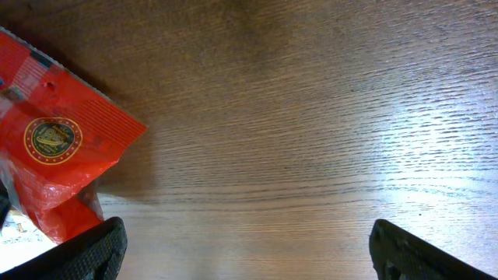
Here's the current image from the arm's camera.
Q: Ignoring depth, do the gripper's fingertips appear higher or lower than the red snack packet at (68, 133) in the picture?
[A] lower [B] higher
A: A
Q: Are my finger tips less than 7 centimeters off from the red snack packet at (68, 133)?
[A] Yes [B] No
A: B
